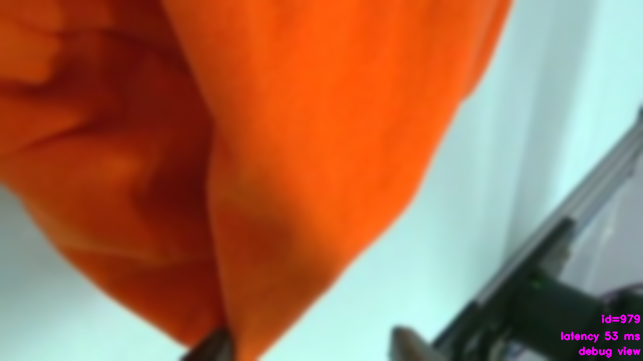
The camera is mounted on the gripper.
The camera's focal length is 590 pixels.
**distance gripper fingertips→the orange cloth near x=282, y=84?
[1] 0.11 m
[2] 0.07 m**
2

